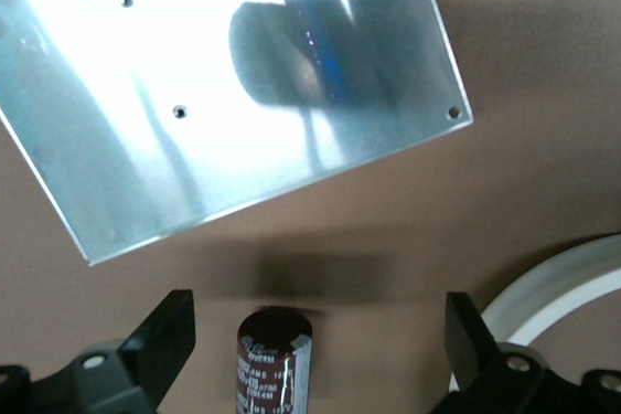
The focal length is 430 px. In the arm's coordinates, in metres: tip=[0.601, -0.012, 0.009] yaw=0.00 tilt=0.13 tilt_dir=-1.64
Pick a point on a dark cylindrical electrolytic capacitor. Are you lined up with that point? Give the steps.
Dark cylindrical electrolytic capacitor: pixel (275, 333)
Spot straight below the gripper: (322, 291)
Offset right in the image ≈ -0.018 m
Offset up in the image ≈ -0.008 m
Image right, in the arm's axes = (cos(yaw), sin(yaw)) = (cos(0.00), sin(0.00)) = (1.000, 0.000)
Image up, in the arm's axes = (-sin(yaw), cos(yaw)) = (0.000, 1.000)
Move = offset right × image right + offset up × image up = -0.018 × (1.000, 0.000) + (-0.008) × (0.000, 1.000) = (-0.018, -0.008) m
Goal = tip + move = (0.601, -0.012) + (-0.018, -0.008) = (0.583, -0.020) m
Length of the move = √((-0.018)² + (-0.008)²) = 0.01970 m
Lined up (within 0.02 m)? 0.01970 < 0.02, so yes
